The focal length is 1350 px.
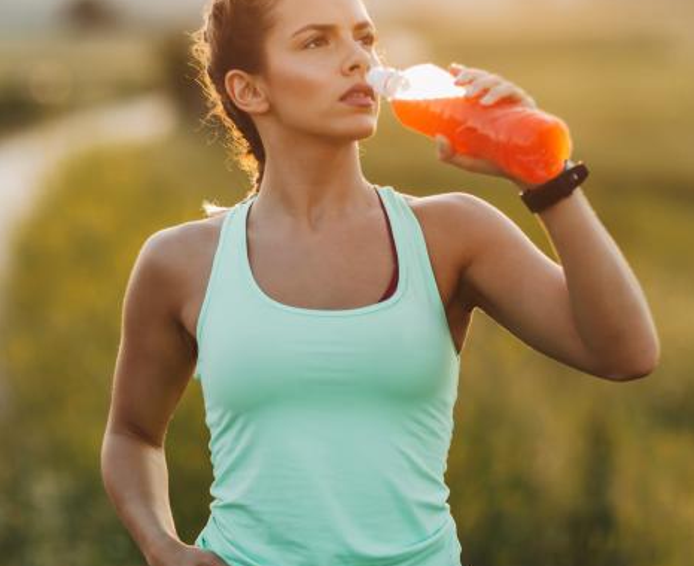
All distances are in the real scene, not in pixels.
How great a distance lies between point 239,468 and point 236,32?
2.55 ft

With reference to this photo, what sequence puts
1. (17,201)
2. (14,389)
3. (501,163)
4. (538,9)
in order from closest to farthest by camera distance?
(501,163)
(14,389)
(17,201)
(538,9)

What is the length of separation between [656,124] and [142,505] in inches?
676

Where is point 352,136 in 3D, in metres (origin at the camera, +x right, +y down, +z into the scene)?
(0.01, -0.25, 2.26)

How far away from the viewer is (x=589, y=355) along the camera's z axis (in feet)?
6.95

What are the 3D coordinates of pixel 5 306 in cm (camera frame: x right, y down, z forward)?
(-246, 17, 977)

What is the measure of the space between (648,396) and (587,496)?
3997mm

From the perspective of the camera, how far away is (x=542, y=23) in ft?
113

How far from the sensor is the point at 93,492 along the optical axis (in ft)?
18.1

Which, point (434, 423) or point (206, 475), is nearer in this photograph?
point (434, 423)

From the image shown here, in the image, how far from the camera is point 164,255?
2.34 meters

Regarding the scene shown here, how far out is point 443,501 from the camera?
2.25m

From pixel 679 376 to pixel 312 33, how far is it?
7.69 metres

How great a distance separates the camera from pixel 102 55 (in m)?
75.0

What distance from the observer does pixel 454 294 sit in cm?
226

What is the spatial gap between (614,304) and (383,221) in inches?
17.2

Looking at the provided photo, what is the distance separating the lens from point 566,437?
629cm

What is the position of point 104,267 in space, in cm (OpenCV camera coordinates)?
(-174, -11, 975)

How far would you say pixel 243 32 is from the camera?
7.88 ft

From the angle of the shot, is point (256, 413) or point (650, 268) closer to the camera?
point (256, 413)

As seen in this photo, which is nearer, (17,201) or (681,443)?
(681,443)

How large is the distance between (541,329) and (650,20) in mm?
29457

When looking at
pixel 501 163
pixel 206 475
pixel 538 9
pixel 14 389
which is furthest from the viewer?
pixel 538 9
